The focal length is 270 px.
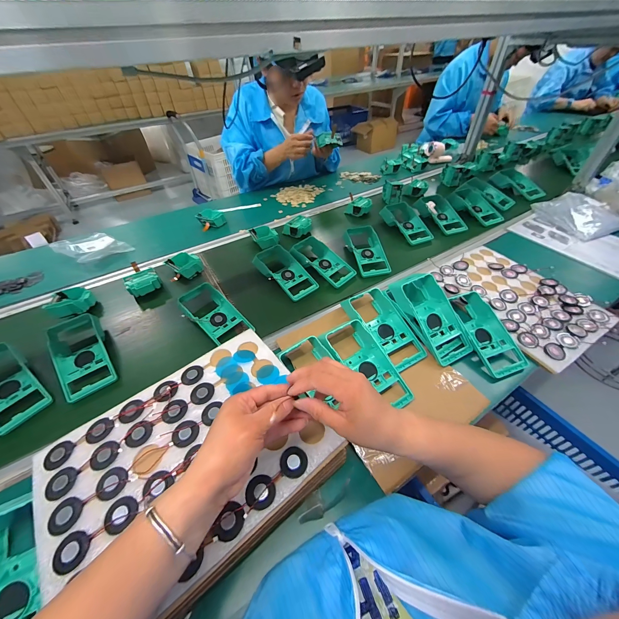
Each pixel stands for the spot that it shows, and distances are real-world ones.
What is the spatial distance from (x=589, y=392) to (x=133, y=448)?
2.37 metres

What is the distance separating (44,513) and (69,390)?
0.25 m

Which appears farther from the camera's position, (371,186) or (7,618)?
(371,186)

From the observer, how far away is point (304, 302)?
25.91 inches

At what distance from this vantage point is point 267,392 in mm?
310

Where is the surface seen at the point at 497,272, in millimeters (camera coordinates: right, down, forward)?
(482, -95, 688)

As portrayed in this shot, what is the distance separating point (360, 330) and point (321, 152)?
0.83m

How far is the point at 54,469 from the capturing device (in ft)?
1.10

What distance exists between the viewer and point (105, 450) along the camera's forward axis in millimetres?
346

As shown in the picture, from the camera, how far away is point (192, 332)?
25.09 inches

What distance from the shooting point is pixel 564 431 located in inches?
30.98

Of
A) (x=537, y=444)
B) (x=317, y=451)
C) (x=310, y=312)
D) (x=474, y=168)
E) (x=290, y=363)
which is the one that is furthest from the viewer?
(x=474, y=168)

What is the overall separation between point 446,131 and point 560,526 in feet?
6.26

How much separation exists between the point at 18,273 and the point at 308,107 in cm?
113.0

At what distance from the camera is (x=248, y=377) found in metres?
0.41

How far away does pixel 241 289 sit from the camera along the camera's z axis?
68.7 cm

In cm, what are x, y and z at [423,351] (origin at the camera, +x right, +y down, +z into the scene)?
(22.4, 8.2, 52.4)

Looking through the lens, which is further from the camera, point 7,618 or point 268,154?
point 268,154

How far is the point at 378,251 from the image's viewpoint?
753 millimetres

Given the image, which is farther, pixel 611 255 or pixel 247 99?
pixel 247 99

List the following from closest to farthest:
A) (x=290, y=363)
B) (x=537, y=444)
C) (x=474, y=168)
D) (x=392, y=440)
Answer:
(x=392, y=440)
(x=290, y=363)
(x=537, y=444)
(x=474, y=168)

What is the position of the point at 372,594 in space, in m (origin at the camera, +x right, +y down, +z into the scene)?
(0.051, 0.231, 0.217)

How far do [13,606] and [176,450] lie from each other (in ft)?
0.74
